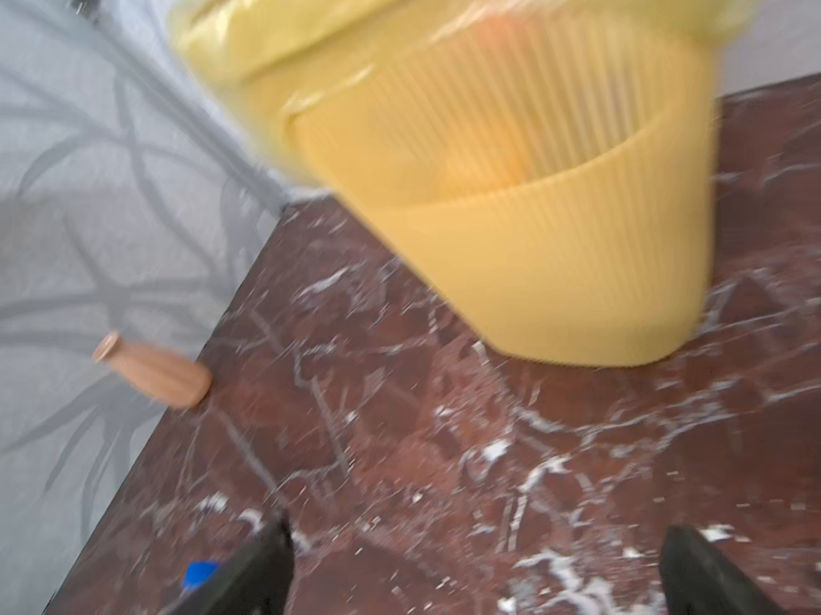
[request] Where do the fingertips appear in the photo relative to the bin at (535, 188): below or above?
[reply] below
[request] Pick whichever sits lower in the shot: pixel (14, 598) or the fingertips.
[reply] pixel (14, 598)
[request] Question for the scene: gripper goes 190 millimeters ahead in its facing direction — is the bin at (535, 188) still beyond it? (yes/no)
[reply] no
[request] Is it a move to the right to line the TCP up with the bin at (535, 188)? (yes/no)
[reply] yes
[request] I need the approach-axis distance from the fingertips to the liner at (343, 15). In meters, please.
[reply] 0.090 meters
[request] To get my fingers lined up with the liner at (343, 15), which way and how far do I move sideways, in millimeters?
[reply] left: 37 millimeters
